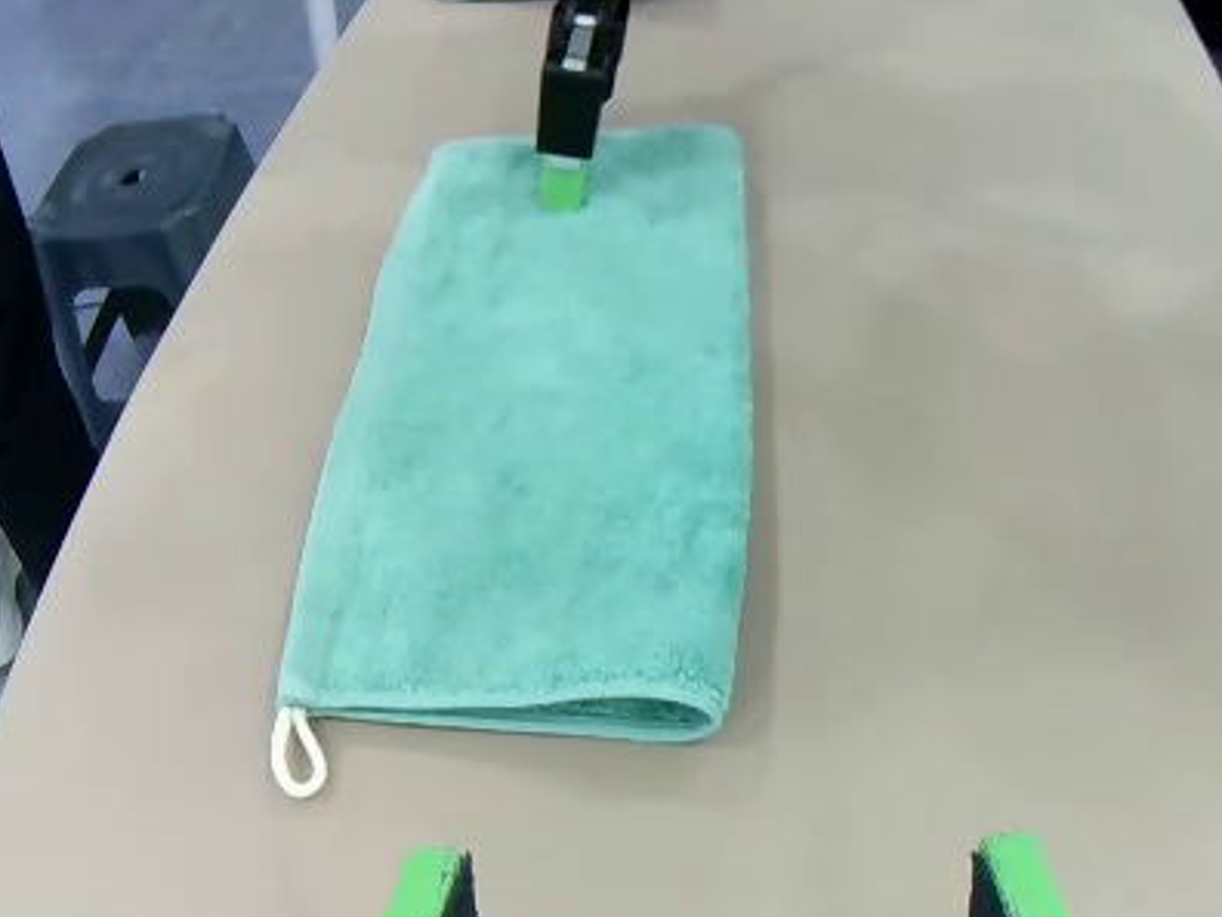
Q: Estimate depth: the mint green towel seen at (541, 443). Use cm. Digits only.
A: 46
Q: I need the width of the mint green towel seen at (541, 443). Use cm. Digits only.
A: 18
